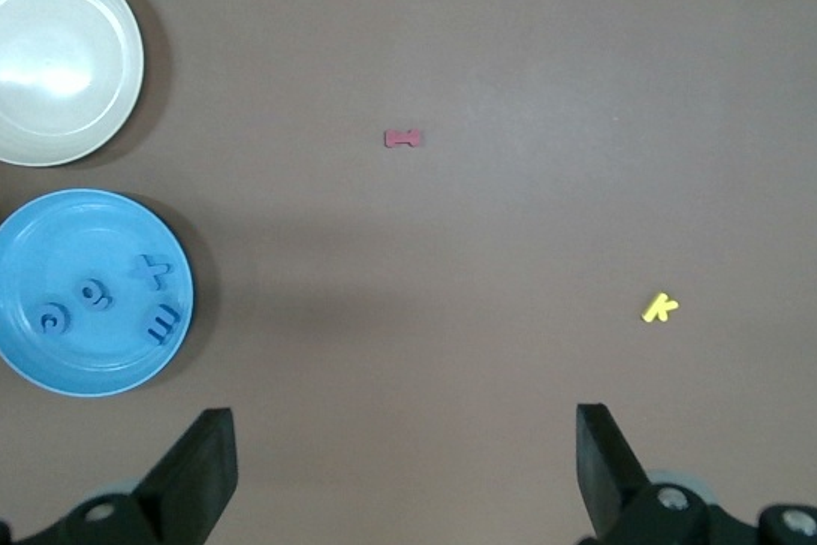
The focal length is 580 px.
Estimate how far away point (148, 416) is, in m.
0.57
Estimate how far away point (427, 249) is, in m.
0.57
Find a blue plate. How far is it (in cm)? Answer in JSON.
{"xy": [86, 282], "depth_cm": 55.4}
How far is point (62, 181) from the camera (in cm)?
55.7
